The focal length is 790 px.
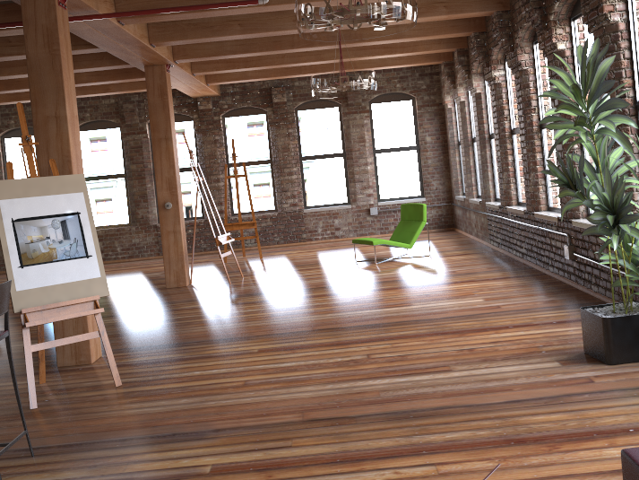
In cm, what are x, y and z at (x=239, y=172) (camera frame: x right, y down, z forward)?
(-160, -135, 1594)

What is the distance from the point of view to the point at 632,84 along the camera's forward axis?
635cm

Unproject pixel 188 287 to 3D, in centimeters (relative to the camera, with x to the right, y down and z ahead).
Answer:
(-179, 64, 1100)

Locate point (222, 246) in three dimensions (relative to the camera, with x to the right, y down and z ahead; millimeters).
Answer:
(-1926, 118, 15931)

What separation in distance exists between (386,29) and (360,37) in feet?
0.64

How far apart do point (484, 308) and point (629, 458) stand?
538 centimetres

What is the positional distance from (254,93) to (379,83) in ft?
8.19

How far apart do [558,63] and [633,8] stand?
1631 mm

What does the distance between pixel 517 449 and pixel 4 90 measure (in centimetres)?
1084

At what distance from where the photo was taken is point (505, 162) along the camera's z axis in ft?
35.6

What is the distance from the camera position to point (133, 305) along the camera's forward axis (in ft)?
32.3

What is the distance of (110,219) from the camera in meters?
16.1

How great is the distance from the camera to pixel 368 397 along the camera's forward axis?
16.3 feet

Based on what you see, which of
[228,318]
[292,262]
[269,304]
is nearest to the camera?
[228,318]

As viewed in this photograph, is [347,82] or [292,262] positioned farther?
[292,262]

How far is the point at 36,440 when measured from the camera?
4.78 meters

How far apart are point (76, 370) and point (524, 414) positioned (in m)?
3.77

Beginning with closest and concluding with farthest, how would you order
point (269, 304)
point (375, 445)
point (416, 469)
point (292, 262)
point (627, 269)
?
1. point (416, 469)
2. point (375, 445)
3. point (627, 269)
4. point (269, 304)
5. point (292, 262)

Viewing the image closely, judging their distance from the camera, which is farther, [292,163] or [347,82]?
[292,163]

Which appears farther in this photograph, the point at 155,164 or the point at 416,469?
the point at 155,164

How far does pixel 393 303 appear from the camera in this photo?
8.13 metres

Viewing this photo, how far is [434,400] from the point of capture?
4.76m

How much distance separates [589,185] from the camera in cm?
508
